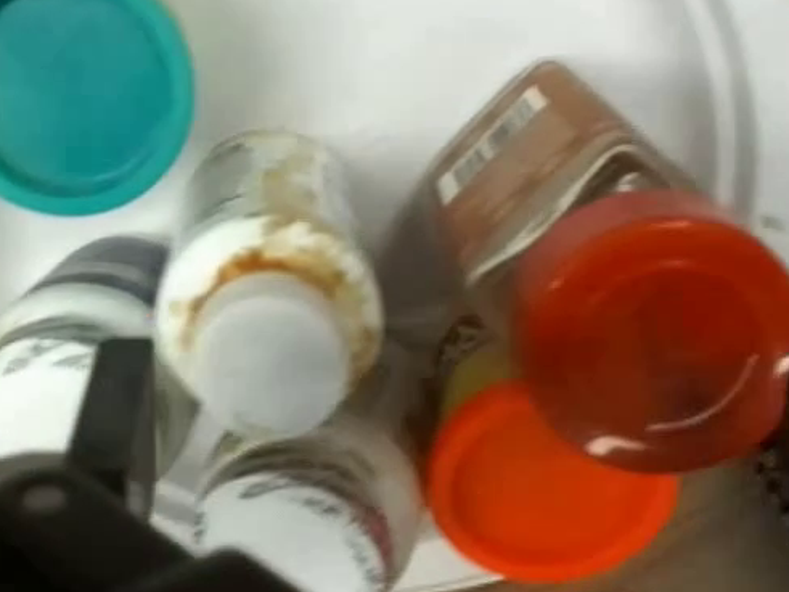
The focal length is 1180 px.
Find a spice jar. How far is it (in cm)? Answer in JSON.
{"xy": [641, 301], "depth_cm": 17.5}
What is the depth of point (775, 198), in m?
0.262
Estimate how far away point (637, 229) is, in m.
0.175
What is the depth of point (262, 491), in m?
0.208
